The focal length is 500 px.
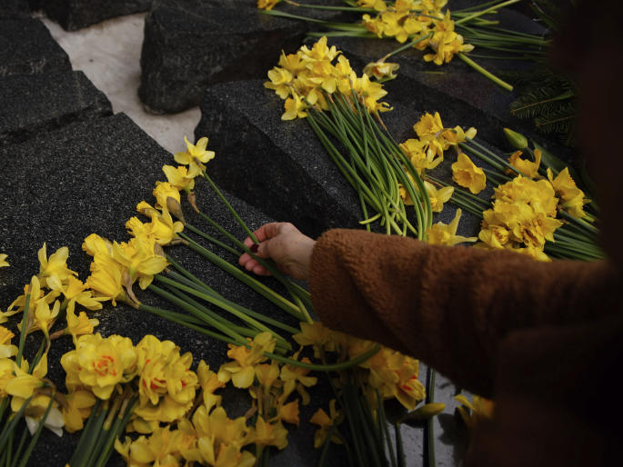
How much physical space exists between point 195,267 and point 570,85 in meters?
1.30

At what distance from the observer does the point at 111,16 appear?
2575mm

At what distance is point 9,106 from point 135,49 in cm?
126

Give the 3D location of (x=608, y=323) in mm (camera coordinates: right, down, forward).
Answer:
(281, 86, 506)

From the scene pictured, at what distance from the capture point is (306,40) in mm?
2096

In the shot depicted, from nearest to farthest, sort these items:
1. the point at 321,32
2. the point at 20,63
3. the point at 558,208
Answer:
1. the point at 558,208
2. the point at 20,63
3. the point at 321,32

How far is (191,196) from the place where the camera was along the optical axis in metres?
1.15

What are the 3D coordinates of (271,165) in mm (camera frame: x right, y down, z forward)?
(-125, -208, 1528)

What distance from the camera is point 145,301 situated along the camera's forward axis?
99 cm

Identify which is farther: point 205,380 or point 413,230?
point 413,230

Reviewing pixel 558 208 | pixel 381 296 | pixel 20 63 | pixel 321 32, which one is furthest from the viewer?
pixel 321 32

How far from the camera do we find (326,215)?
4.64 feet

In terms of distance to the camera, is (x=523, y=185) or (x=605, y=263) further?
(x=523, y=185)

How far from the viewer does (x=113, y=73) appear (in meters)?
2.32

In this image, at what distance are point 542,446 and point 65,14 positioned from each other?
2.74 m

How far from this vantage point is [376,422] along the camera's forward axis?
91 cm

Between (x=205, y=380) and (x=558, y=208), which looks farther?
(x=558, y=208)

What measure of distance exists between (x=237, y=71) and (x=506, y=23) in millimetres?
1171

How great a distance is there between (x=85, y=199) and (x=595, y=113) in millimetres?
1084

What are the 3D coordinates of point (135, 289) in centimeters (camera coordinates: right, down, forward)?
(-36, 12, 100)

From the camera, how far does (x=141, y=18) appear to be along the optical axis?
8.78ft

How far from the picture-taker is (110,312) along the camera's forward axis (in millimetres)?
981

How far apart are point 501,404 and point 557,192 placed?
3.33ft
